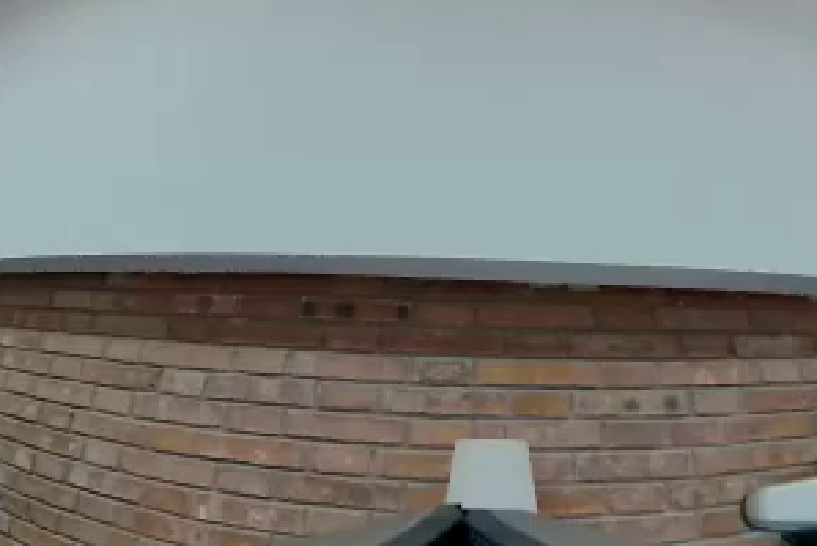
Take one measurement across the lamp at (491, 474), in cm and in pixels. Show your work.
Real size ≈ 12.2 cm
Edges: (450, 471), (532, 477)
Size in the image = √((532 − 450)² + (477 − 471)²) = 82 px
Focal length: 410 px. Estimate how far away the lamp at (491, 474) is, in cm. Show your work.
Depth = focal length × real size ÷ size in the image = 410 × 12.2 ÷ 82 = 61.0 cm
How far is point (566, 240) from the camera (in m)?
0.708
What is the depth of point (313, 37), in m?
0.925
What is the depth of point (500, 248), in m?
0.706
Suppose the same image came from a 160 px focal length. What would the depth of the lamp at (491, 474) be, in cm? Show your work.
Depth = focal length × real size ÷ size in the image = 160 × 12.2 ÷ 82 = 23.8 cm
